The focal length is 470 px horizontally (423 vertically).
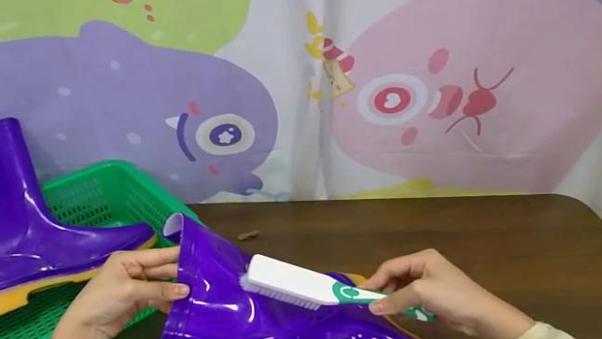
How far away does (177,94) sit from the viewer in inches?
23.48

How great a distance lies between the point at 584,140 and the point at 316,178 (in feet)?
1.341

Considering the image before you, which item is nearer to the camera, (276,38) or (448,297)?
(448,297)

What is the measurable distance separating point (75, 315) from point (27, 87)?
37.1 centimetres

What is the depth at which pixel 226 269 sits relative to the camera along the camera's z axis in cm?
44.9

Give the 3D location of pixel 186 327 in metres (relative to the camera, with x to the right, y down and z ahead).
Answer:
(-0.100, 0.153, 0.401)

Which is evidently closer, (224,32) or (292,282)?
(292,282)

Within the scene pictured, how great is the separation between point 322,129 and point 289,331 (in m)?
0.352

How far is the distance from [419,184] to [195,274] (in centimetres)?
45.3

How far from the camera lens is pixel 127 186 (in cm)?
65.9

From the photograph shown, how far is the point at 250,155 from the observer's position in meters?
0.694

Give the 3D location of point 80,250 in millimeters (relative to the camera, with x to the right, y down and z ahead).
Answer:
(-273, 112, 563)

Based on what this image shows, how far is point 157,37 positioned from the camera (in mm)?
538

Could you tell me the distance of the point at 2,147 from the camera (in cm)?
60.1

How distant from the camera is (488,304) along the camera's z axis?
41.3 cm

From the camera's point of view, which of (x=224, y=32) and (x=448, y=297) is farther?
(x=224, y=32)

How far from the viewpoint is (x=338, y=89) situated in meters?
0.627

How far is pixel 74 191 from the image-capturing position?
2.122ft

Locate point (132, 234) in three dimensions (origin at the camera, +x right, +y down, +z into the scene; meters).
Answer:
(-0.223, 0.095, 0.602)

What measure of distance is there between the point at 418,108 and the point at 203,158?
0.314 m

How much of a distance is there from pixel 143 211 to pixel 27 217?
15.1cm
